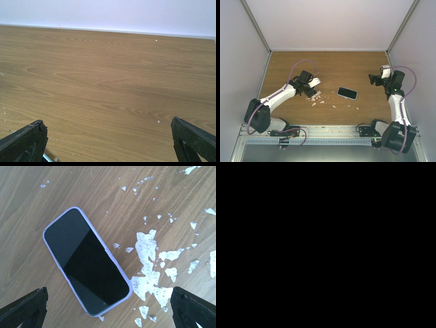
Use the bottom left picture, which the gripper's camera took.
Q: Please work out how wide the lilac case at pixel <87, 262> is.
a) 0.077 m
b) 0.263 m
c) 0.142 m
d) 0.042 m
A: a)
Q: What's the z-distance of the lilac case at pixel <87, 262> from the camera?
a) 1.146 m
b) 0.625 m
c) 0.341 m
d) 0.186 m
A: d)
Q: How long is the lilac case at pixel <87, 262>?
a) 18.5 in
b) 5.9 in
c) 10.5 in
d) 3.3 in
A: b)
